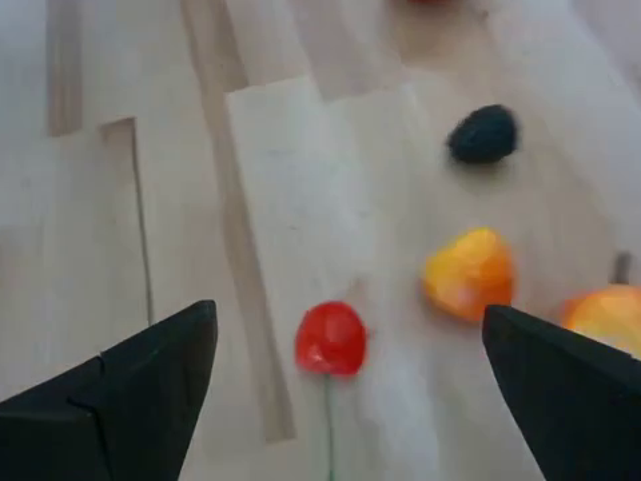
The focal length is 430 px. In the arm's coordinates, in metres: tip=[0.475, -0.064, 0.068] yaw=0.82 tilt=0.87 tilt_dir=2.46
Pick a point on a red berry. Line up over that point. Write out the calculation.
Red berry: pixel (330, 338)
Where the gripper would land: (353, 353)
Error right in the picture ~ -0.007 m
Error up in the picture ~ 0.004 m
Picture right, in the arm's axes = (cos(yaw), sin(yaw)) = (cos(0.82), sin(0.82)) = (0.682, 0.731)
Picture up, in the arm's axes = (-sin(yaw), cos(yaw)) = (-0.731, 0.682)
Move = error right * picture right + error up * picture up = -0.007 * (0.682, 0.731) + 0.004 * (-0.731, 0.682) = (-0.008, -0.002) m
Target = tip + move = (0.475, -0.064) + (-0.008, -0.002) = (0.467, -0.066) m
Distance to move = sqrt((-0.008)**2 + (-0.002)**2) = 0.008 m
Lined up before moving (within 0.02 m)? 0.008 < 0.02, so yes
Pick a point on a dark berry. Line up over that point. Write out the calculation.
Dark berry: pixel (484, 136)
Where the gripper would land: (353, 353)
Error right in the picture ~ 0.054 m
Error up in the picture ~ 0.081 m
Picture right, in the arm's axes = (cos(yaw), sin(yaw)) = (cos(0.82), sin(0.82)) = (0.682, 0.731)
Picture up, in the arm's axes = (-sin(yaw), cos(yaw)) = (-0.731, 0.682)
Move = error right * picture right + error up * picture up = 0.054 * (0.682, 0.731) + 0.081 * (-0.731, 0.682) = (-0.022, 0.095) m
Target = tip + move = (0.475, -0.064) + (-0.022, 0.095) = (0.453, 0.031) m
Distance to move = sqrt((-0.022)**2 + 0.095**2) = 0.098 m
Lined up before moving (within 0.02 m)? 0.098 >= 0.02, so no
